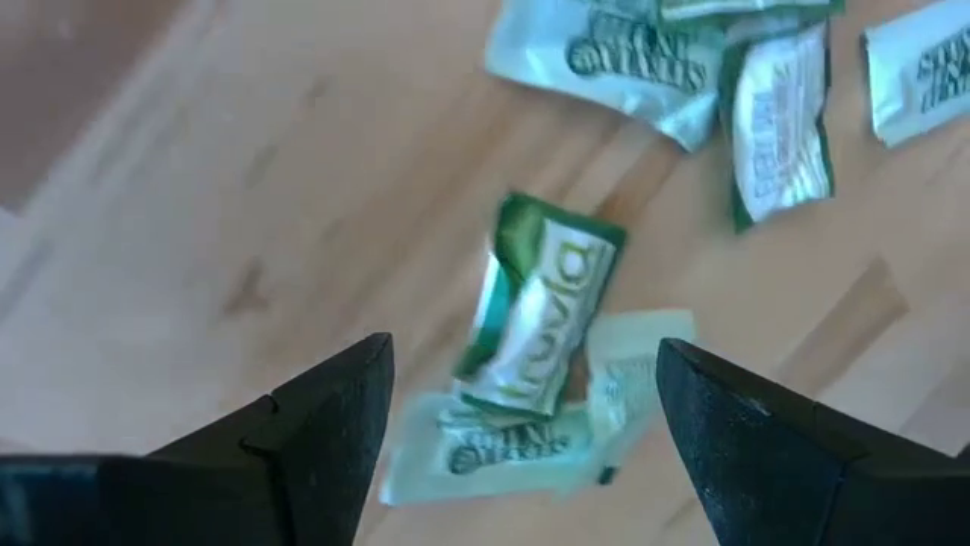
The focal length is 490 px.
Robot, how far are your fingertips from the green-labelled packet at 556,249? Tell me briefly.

The separation between the fingertips and the green-labelled packet at 556,249 measures 27 mm.

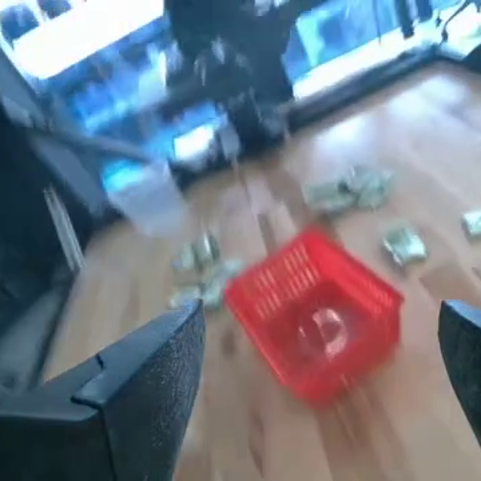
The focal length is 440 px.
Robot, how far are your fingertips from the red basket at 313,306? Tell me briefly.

The separation between the fingertips and the red basket at 313,306 measures 334 mm.

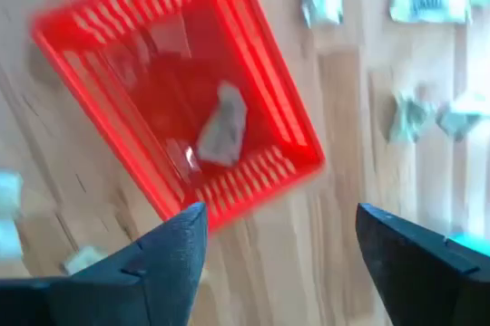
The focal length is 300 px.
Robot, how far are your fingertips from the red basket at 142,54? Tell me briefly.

The separation between the fingertips and the red basket at 142,54 measures 166 mm.

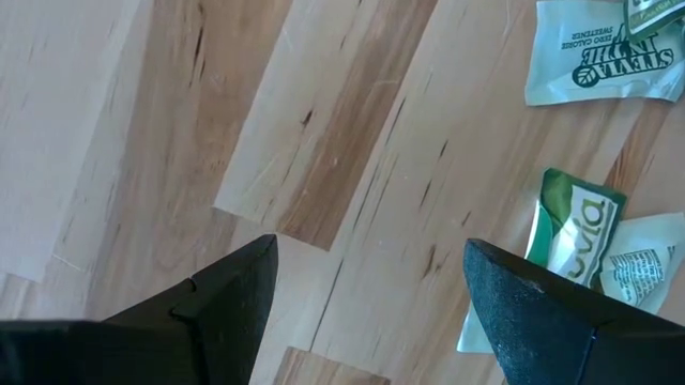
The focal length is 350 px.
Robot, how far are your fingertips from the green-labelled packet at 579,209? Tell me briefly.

The separation between the fingertips and the green-labelled packet at 579,209 measures 79 mm.

